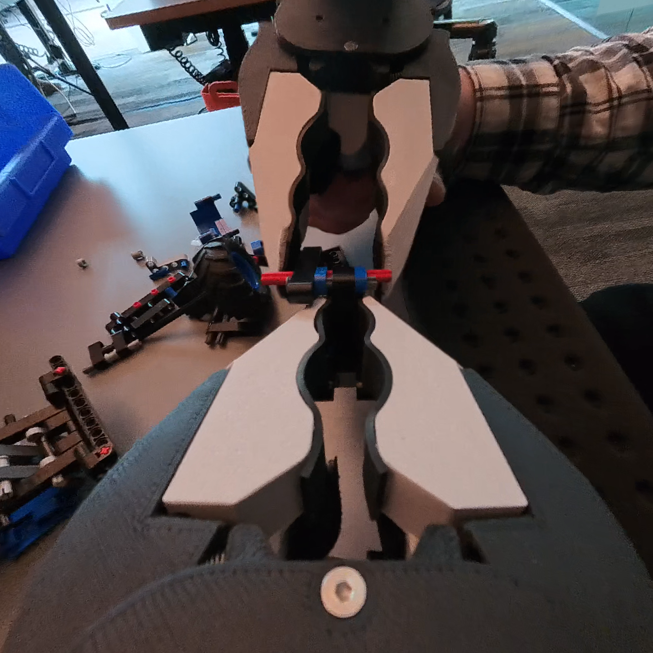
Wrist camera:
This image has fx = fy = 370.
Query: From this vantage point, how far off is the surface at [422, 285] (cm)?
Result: 23.3
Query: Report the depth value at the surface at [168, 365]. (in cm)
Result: 25.9
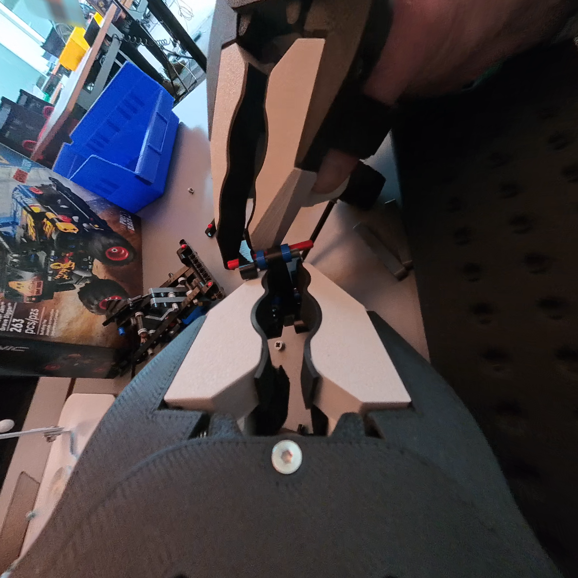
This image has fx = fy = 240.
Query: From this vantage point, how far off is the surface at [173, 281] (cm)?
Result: 24.8
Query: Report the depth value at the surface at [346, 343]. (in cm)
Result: 8.0
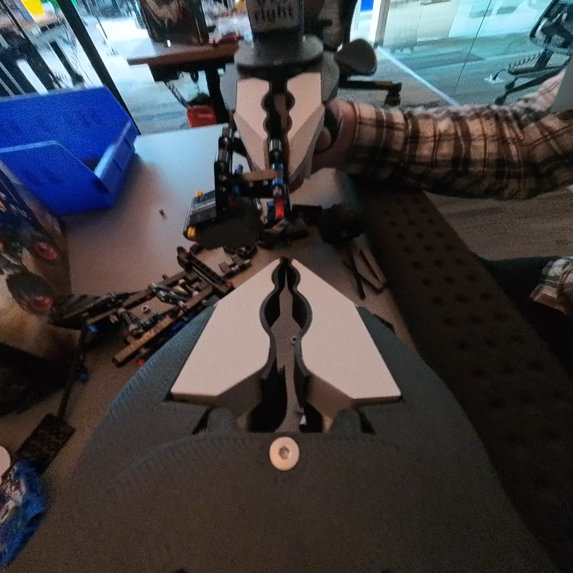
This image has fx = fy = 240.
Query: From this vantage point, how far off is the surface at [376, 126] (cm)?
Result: 27.6
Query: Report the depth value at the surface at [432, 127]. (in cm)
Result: 28.9
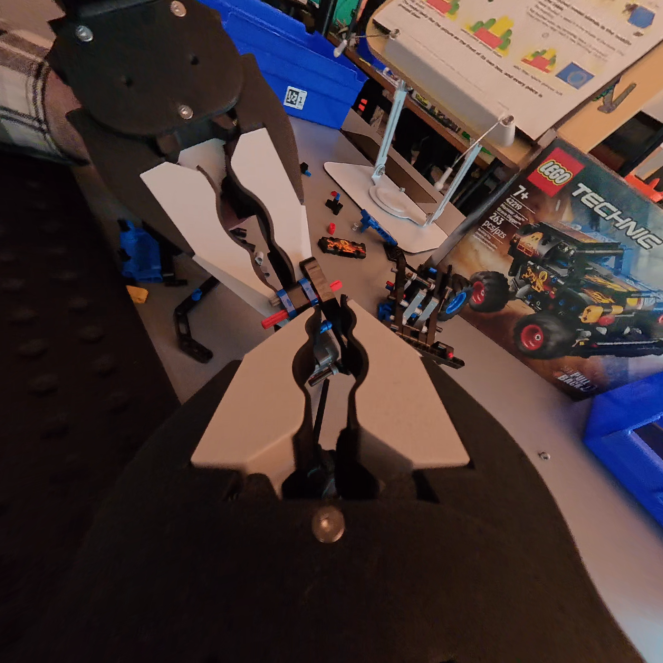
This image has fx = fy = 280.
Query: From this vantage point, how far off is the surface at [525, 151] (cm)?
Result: 31.3
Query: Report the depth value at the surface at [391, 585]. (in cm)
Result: 4.3
